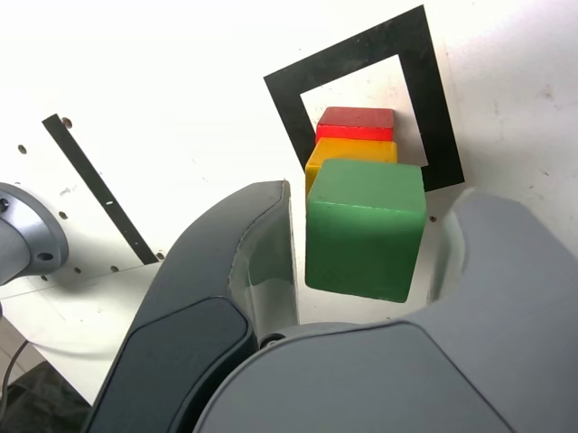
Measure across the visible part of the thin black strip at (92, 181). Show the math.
Physical size: about 15.0 cm
Edge pixels: (49, 118), (150, 264)
Apparent size = sqrt((150 - 49)^2 + (264 - 118)^2) = 178 px
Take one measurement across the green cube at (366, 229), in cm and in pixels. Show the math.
Physical size: about 3.7 cm
Edge pixels: (306, 224), (421, 235)
Apparent size = sqrt((421 - 306)^2 + (235 - 224)^2) = 116 px
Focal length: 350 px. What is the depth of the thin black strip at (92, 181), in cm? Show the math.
Distance from the camera = focal length * physical size / apparent size = 350 * 15.0 / 178 = 29.5 cm
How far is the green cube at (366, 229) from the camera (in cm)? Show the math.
Distance from the camera = focal length * physical size / apparent size = 350 * 3.7 / 116 = 11.2 cm
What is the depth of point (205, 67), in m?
0.229
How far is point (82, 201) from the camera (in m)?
0.320
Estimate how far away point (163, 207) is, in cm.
29.8
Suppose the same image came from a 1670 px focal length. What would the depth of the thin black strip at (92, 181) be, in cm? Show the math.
Distance from the camera = focal length * physical size / apparent size = 1670 * 15.0 / 178 = 140.7 cm
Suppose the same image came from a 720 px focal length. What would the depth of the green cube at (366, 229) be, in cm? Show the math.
Distance from the camera = focal length * physical size / apparent size = 720 * 3.7 / 116 = 23.0 cm
